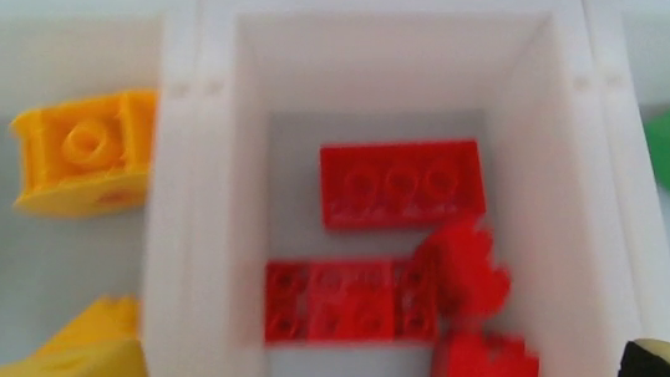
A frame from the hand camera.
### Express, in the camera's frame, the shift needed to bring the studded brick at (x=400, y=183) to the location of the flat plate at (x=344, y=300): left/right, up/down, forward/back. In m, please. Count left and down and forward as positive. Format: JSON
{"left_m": 0.021, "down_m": 0.043, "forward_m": -0.012}

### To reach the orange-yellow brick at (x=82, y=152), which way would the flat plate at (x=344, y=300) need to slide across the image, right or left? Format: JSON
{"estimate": "left"}

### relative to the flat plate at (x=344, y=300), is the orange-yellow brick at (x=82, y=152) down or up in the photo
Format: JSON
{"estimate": "up"}

